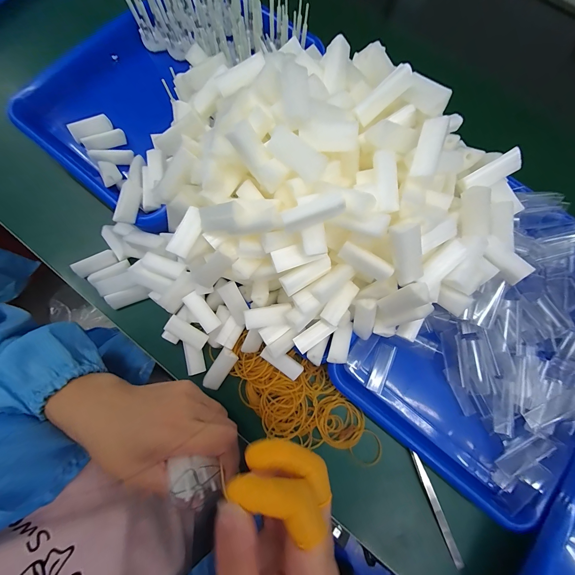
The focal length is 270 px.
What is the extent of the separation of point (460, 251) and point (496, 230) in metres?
0.059

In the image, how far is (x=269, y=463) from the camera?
0.164 metres

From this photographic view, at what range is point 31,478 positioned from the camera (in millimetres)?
181

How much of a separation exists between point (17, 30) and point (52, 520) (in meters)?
0.677

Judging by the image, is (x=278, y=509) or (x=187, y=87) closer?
(x=278, y=509)

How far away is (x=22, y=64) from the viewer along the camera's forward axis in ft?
1.407

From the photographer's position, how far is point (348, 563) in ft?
1.573

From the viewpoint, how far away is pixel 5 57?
0.423 meters

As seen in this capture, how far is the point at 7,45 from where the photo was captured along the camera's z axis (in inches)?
16.76

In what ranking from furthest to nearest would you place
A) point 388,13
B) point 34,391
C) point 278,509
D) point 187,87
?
point 388,13
point 187,87
point 34,391
point 278,509

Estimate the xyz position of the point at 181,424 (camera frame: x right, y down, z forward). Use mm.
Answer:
(-80, 103, 202)

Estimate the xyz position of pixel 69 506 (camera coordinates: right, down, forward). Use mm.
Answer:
(-156, 156, 191)

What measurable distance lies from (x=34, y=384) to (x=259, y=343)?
0.193 metres

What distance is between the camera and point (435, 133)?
20.1 centimetres

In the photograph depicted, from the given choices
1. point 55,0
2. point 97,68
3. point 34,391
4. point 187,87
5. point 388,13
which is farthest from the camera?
point 388,13

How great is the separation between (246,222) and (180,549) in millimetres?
287

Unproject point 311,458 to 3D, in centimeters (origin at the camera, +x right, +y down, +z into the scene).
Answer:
(1.5, 10.8, 17.0)

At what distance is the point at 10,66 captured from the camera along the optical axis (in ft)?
1.393

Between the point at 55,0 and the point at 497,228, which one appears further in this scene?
the point at 55,0

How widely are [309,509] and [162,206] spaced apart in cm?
29.5

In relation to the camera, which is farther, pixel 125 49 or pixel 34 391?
pixel 125 49

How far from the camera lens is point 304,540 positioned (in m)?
0.141

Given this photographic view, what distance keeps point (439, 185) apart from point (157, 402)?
0.986 feet
